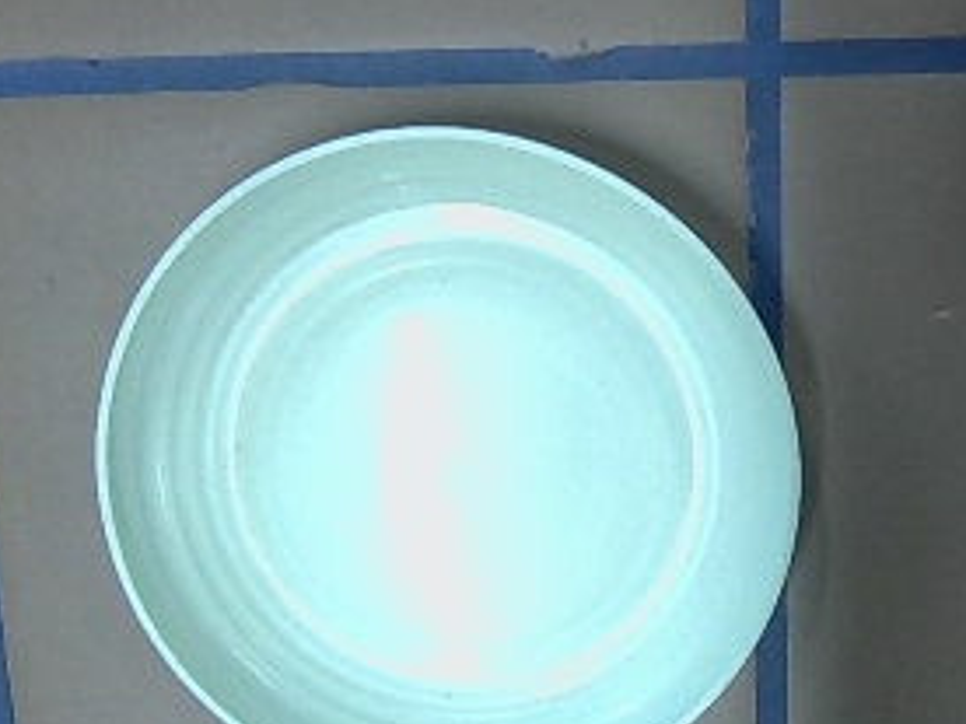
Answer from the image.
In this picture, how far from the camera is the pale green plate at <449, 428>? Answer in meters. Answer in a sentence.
The depth of the pale green plate at <449, 428> is 0.470 m.

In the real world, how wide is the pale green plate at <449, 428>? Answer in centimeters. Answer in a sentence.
The pale green plate at <449, 428> is roughly 19.6 cm across.

